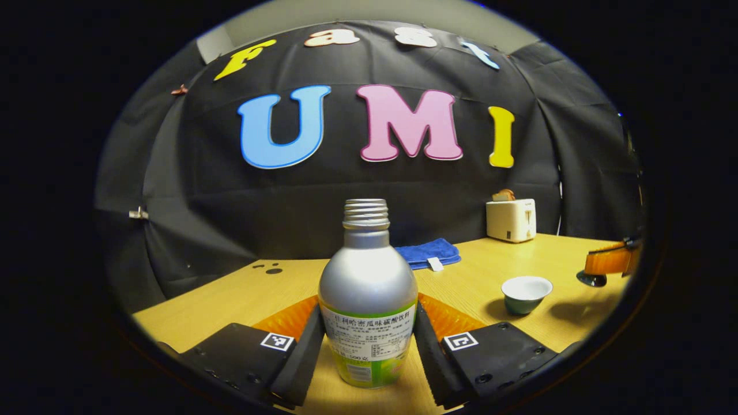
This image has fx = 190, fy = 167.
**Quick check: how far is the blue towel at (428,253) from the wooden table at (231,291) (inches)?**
The direct distance between the blue towel at (428,253) and the wooden table at (231,291) works out to 21.6 inches.

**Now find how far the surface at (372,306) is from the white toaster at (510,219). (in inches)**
Measured point to point, the white toaster at (510,219) and the surface at (372,306) are 25.2 inches apart.

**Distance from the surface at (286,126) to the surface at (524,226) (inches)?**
A string stretched from the surface at (524,226) to the surface at (286,126) would measure 33.5 inches.

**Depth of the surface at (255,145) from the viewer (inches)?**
From where the picture was taken, the surface at (255,145) is about 18.3 inches away.

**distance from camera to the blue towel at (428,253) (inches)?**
The blue towel at (428,253) appears at a camera distance of 20.2 inches.

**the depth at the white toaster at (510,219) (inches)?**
The camera sees the white toaster at (510,219) at a depth of 20.1 inches.

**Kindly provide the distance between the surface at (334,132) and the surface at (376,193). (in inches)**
The straight-line distance between the surface at (334,132) and the surface at (376,193) is 9.5 inches.

